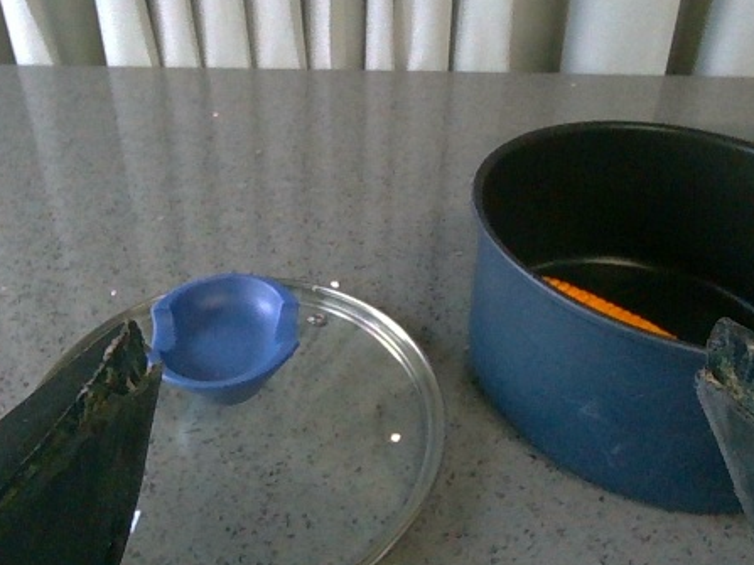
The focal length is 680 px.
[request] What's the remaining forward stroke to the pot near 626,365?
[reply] 77 millimetres
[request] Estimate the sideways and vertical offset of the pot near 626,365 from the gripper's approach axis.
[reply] right by 77 millimetres, down by 83 millimetres
